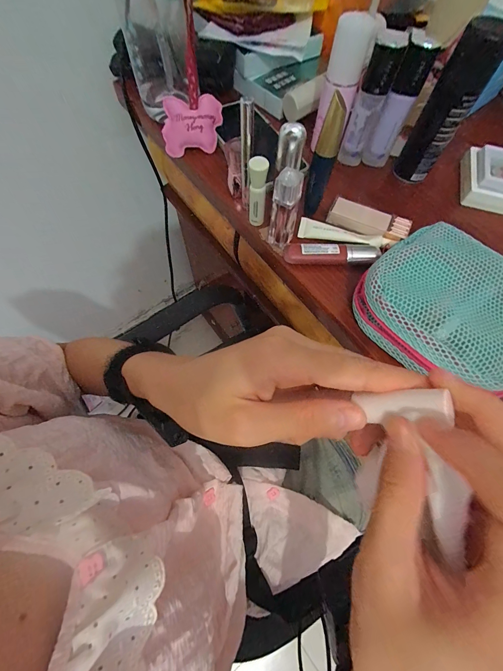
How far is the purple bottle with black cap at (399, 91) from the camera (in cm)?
32.8
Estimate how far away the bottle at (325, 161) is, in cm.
28.4
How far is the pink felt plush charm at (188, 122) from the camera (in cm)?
36.6
